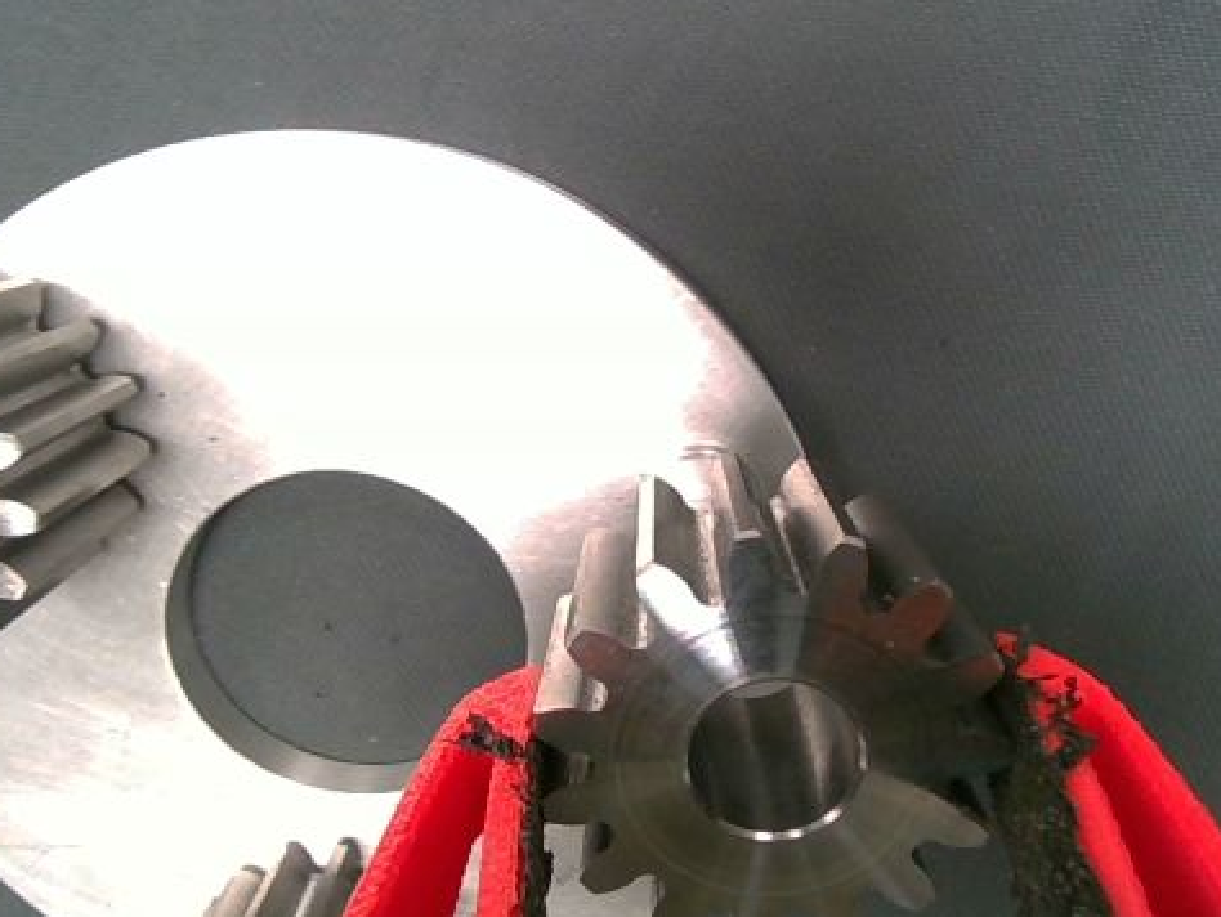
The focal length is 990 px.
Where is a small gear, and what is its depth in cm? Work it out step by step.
Location: (766, 678)
Endpoints: (550, 655), (1004, 762)
Size in the image = √((1004 − 550)² + (762 − 655)²) = 466 px
Real size ≈ 4.1 cm
Depth = focal length × real size ÷ size in the image = 990 × 4.1 ÷ 466 = 8.7 cm
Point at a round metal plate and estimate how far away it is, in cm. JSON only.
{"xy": [325, 302], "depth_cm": 12.3}
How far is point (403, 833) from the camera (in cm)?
7.3
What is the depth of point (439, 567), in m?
0.141
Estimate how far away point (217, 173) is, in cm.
11.9
